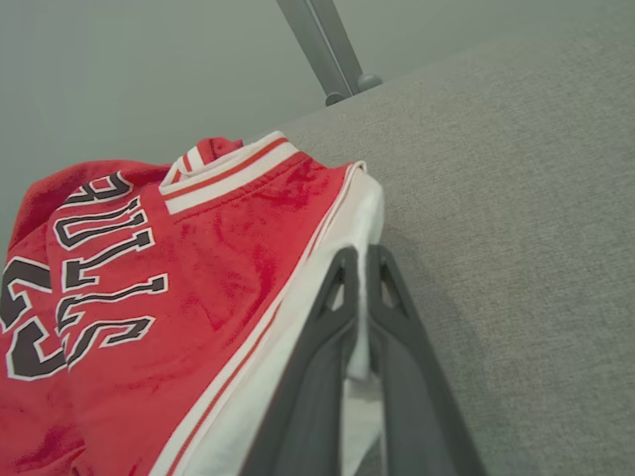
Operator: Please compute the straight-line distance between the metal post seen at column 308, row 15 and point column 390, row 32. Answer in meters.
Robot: ~0.12 meters.
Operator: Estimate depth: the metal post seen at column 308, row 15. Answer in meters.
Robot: ~0.54 meters.
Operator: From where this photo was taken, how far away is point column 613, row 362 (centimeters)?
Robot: ~14 centimeters.
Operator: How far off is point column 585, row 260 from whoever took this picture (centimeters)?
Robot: ~17 centimeters.
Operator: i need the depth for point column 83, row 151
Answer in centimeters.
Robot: ~71 centimeters.
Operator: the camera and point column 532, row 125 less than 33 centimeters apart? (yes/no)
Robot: Yes.
